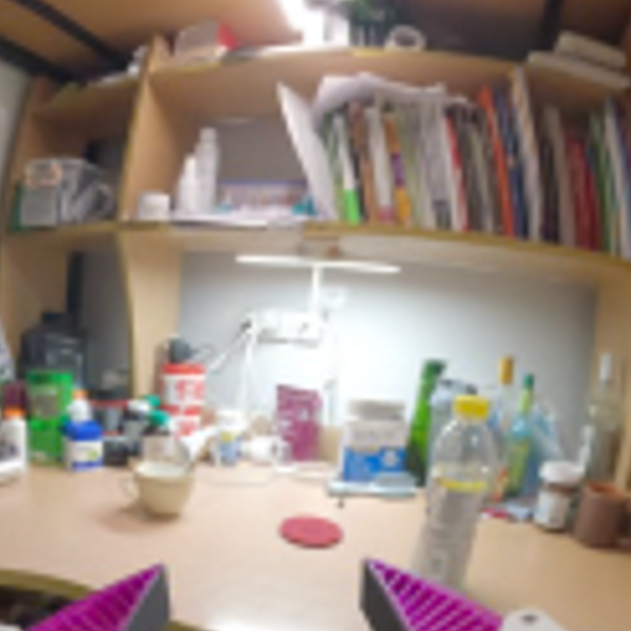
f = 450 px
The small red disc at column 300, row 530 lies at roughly 58cm from the camera.
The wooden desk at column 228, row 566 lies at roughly 46cm from the camera.
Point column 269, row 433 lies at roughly 98cm from the camera.
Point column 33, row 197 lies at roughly 85cm from the camera.
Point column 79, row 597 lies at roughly 36cm from the camera.
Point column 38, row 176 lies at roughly 84cm from the camera.
